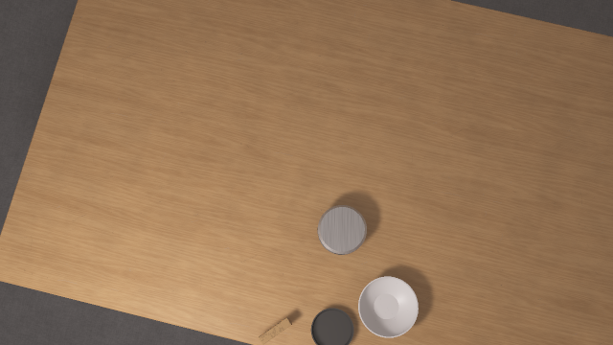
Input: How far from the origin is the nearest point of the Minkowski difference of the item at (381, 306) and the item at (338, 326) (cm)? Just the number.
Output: 1.9
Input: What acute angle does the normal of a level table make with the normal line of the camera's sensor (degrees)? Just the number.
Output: 10
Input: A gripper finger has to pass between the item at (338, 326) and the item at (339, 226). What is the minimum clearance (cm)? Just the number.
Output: 9.2
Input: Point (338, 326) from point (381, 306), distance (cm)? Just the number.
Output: 8.2
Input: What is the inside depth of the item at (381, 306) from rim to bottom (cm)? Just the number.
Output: 2.7
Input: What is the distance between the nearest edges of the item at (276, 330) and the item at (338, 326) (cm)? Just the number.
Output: 3.3
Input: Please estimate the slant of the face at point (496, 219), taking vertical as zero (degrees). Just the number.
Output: 90
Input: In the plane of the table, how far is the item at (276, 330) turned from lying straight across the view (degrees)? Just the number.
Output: 35
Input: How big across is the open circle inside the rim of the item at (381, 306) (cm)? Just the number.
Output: 9.8
